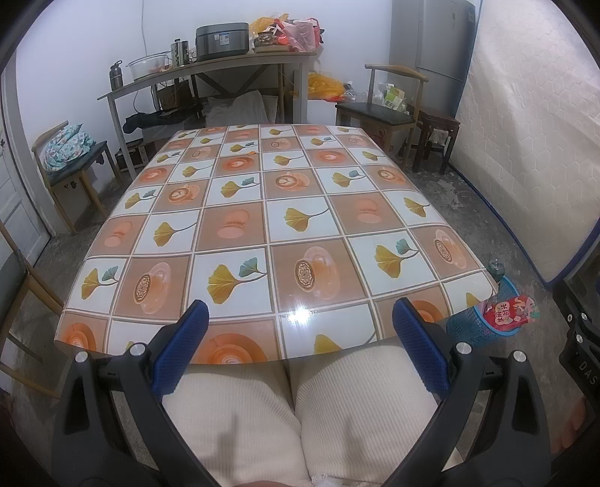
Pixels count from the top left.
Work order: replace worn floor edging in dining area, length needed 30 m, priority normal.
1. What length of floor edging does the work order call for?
30 m
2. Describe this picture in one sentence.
A black gripper with blue pads is held in front of a table with a checkered leaf-and-cup pattern, with chairs and a cluttered second table behind it.
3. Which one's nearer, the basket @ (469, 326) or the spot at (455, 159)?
The basket @ (469, 326)
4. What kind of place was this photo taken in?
Indoors, in a room with white walls
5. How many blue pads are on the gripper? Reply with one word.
Two
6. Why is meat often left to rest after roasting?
So it keeps more of its juices
